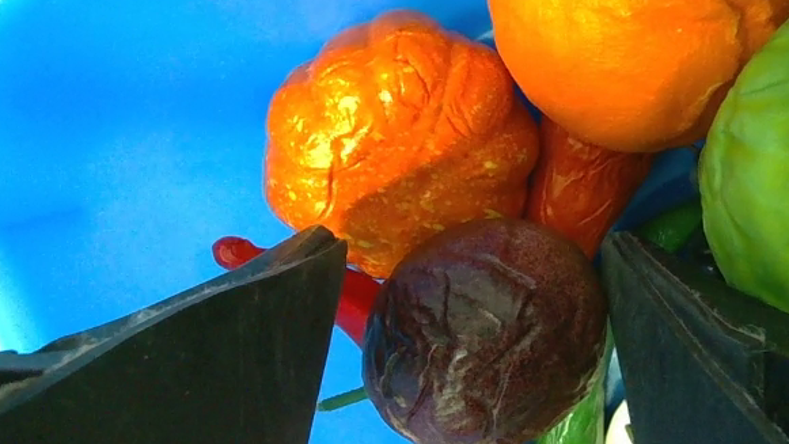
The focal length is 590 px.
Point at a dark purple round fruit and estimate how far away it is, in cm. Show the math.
Location: (485, 330)
Edges: (393, 429), (576, 246)
Size in pixels = sqrt((576 - 393)^2 + (429 - 246)^2) = 259 px
Real size: about 5.7 cm
Distance from the camera = focal length * real size / size in pixels = 590 * 5.7 / 259 = 13.0 cm
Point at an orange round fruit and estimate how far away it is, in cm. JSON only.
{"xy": [629, 27], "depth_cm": 11.1}
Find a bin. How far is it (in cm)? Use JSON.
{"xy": [72, 53], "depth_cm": 11.9}
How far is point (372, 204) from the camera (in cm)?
15.6
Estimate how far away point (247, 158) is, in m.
0.17
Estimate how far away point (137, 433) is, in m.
0.06
